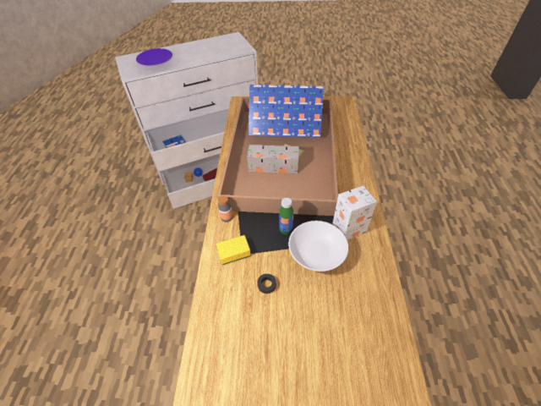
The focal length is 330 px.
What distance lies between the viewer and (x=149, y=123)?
79.15 inches

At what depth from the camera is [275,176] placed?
1247 millimetres

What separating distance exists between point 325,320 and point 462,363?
45.28 inches

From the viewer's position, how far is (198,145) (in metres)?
1.999

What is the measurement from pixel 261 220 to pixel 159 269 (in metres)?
1.113

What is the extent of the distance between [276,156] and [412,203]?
1.426 meters

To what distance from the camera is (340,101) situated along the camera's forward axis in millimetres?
1570

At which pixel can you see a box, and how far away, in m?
(285, 110), 1.327 m

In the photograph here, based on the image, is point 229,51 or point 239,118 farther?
point 229,51

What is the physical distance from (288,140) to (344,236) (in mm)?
544

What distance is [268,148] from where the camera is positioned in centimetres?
123.2

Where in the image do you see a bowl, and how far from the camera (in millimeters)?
[318,245], 1040 millimeters

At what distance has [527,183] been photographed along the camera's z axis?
7.687ft

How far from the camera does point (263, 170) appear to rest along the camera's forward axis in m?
1.252

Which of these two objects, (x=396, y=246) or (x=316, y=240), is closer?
(x=316, y=240)

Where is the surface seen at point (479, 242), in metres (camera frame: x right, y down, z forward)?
(1.302, 0.245, 2.036)

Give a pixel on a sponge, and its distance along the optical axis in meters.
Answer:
[233,249], 0.997 meters

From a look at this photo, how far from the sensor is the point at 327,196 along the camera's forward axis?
117.6cm

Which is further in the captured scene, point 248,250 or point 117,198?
point 117,198

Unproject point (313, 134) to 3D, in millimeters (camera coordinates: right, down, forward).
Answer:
(175, -282, 1340)
